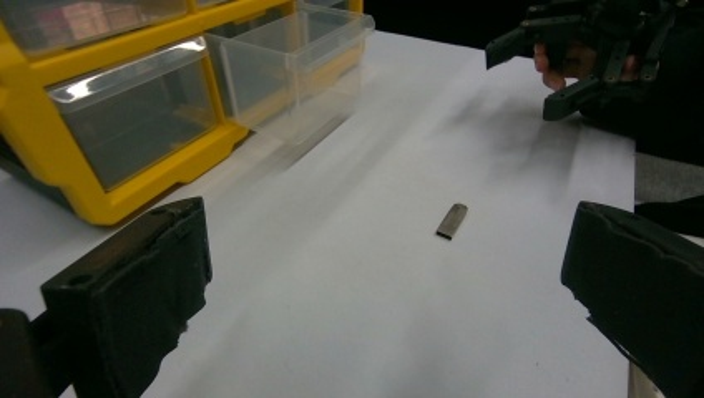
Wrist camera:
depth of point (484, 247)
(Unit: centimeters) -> approximately 25.8 cm
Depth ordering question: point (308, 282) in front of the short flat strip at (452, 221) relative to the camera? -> yes
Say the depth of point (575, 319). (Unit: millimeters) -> approximately 216 mm
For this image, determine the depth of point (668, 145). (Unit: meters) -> approximately 0.355 m
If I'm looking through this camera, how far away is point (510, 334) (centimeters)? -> approximately 20.9 cm
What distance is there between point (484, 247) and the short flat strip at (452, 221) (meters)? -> approximately 0.031 m
